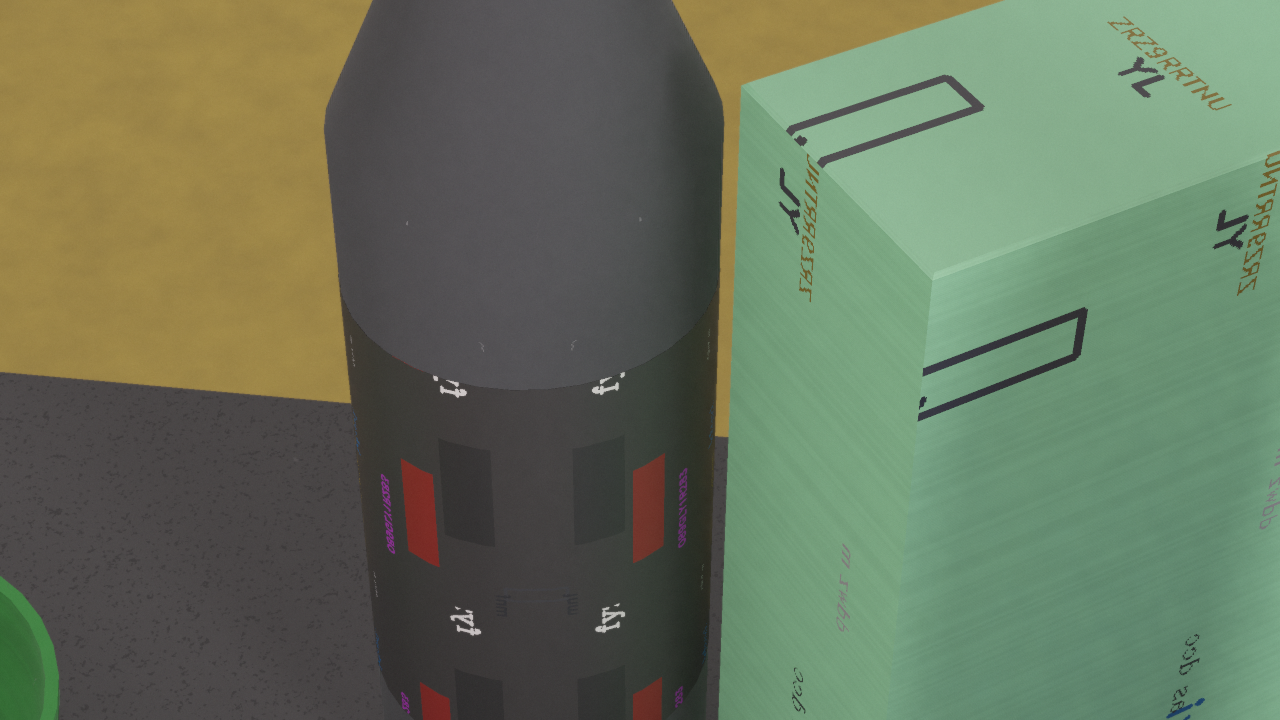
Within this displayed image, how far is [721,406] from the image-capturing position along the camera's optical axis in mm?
2038

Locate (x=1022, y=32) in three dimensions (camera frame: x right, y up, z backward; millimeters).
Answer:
(68, 58, -445)

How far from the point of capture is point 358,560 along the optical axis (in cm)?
64.3

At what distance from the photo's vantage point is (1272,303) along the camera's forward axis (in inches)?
17.54

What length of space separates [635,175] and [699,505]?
9.8 cm

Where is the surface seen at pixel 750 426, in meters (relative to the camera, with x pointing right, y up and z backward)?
(0.021, -0.013, -0.478)

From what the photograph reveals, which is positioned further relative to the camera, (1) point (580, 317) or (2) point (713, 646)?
(2) point (713, 646)

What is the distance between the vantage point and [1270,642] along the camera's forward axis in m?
0.521

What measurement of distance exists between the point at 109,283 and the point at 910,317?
181.9 cm

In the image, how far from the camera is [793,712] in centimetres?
50.6

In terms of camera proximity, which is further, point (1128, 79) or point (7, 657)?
point (7, 657)

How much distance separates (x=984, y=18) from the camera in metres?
0.448

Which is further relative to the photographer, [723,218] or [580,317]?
[723,218]

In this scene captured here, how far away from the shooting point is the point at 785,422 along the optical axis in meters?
0.463

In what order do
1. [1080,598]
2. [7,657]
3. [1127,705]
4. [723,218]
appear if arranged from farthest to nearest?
[723,218]
[7,657]
[1127,705]
[1080,598]

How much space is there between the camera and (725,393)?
6.726ft

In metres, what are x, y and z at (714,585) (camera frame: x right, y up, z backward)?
(0.019, -0.058, -0.637)

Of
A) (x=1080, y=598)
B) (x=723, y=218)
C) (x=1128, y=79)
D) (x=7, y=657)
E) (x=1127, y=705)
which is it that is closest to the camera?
(x=1128, y=79)

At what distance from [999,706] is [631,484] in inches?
3.30

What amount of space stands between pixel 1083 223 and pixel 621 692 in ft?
0.581

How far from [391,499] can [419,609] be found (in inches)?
1.14

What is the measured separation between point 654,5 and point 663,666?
0.519 feet

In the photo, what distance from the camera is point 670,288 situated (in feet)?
1.539
